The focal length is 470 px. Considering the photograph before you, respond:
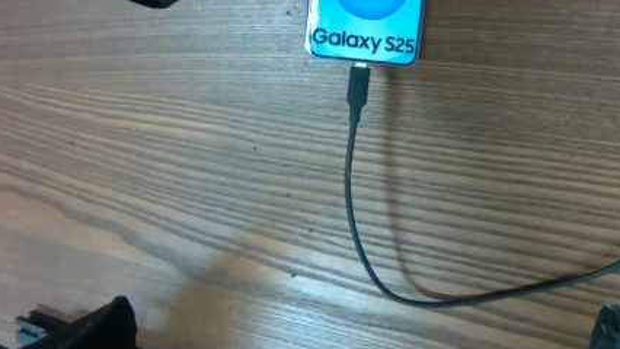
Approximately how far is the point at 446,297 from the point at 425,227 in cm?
4.9

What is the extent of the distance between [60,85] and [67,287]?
7.76 inches

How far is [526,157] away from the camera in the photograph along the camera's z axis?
268 mm

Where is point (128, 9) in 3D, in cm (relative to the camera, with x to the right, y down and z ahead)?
(-14.7, -13.5, 39.8)

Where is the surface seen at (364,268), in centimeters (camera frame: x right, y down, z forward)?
(3.9, 6.6, 33.3)

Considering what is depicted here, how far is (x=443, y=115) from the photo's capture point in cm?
28.8

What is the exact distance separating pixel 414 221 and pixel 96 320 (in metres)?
0.25

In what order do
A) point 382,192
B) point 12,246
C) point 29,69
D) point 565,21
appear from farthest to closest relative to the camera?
point 12,246 → point 29,69 → point 382,192 → point 565,21

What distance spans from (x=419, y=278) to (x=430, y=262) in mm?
14

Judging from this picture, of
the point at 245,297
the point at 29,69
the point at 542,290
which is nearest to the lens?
the point at 542,290

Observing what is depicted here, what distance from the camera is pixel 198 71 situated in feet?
1.23

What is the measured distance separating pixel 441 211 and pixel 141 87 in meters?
0.26

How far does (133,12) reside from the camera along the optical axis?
396 mm

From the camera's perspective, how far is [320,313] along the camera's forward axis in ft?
1.17

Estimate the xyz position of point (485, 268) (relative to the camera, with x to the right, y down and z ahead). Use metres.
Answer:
(0.111, 0.060, 0.291)

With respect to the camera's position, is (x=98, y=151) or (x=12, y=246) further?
(x=12, y=246)

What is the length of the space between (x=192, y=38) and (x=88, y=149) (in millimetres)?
156

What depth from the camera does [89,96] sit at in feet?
1.43

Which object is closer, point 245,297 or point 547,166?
point 547,166

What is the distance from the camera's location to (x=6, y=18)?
47.2cm

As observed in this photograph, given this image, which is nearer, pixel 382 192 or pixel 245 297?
pixel 382 192

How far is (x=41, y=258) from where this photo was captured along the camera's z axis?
0.51 metres

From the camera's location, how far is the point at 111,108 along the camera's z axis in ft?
1.40
